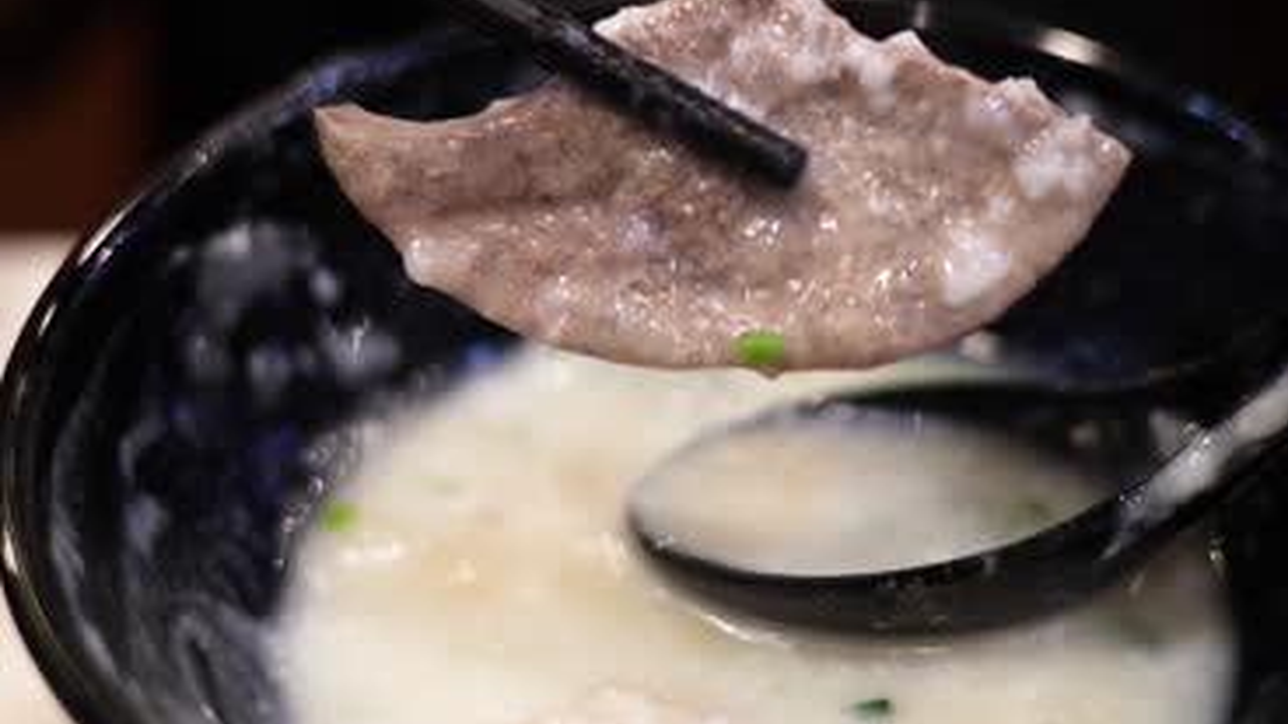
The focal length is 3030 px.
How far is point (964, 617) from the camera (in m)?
0.369
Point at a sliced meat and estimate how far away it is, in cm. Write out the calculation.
Position in the image: (719, 236)
Opposite edges: (355, 201), (1118, 180)
Apparent size = sqrt((1118 - 355)**2 + (201 - 180)**2) = 763 px
Physical size ~ 8.7 cm
Depth = focal length * physical size / apparent size = 3030 * 8.7 / 763 = 34.5 cm
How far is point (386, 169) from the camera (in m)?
0.338
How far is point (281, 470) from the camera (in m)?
0.398
